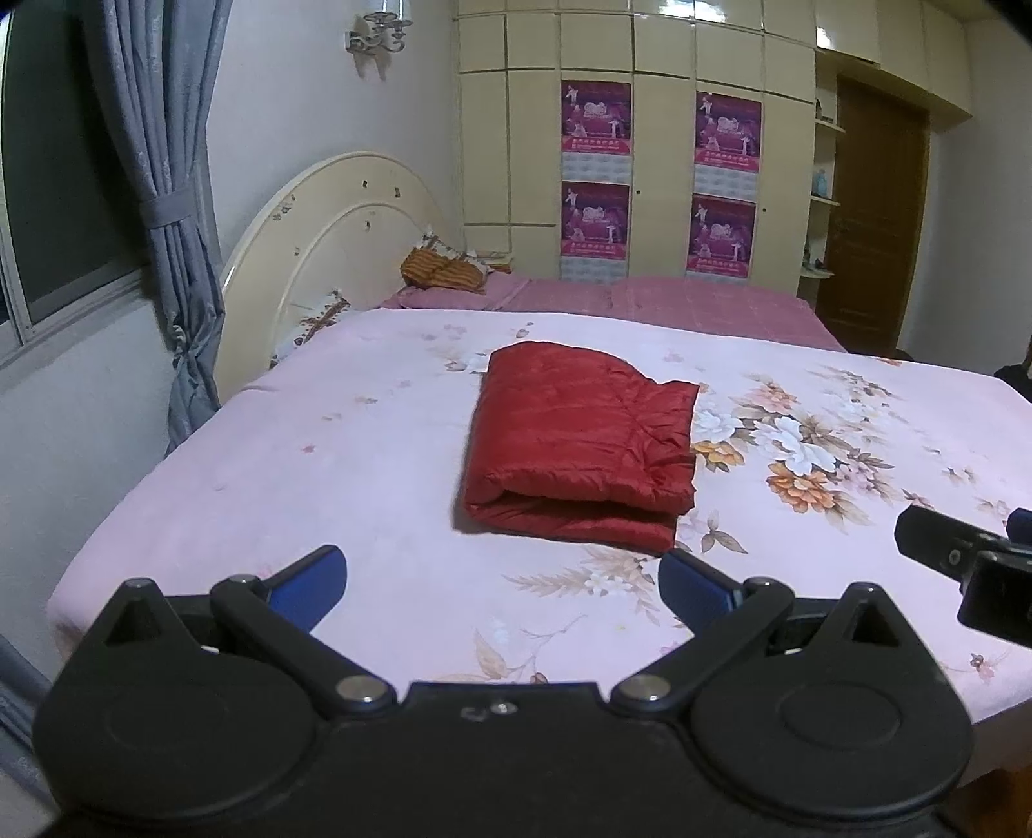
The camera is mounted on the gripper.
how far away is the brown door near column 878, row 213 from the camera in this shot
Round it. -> 229 cm.
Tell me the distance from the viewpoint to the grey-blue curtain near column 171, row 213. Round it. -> 74 cm.
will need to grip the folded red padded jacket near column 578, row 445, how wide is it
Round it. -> 24 cm.
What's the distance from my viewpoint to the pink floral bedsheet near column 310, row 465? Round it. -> 54 cm.
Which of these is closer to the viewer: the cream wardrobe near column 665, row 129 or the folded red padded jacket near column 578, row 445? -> The folded red padded jacket.
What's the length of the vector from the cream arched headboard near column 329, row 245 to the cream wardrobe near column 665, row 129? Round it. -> 191 cm.
